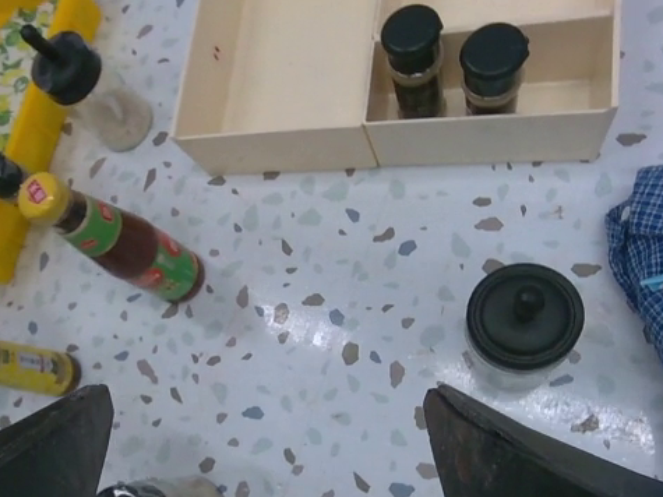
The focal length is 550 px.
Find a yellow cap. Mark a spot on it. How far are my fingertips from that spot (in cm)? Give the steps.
Where the fingertips would meet: pixel (265, 393), depth ≈ 14.9 cm
Yellow cap: pixel (43, 196), depth ≈ 34.8 cm
Ahead = object depth − fingertip depth = 34.8 − 14.9 = 19.9 cm
Right of the fingertips ≈ -14.3 cm
Down from the fingertips ≈ -10.1 cm
Straight-line distance = √(ahead² + right² + down²) = √(19.9² + (-14.3)² + (-10.1)²) = 26.5 cm
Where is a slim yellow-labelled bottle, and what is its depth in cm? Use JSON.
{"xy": [3, 363], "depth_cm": 45.4}
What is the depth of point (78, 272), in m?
0.572
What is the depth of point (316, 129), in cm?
42.7
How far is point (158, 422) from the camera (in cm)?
50.0
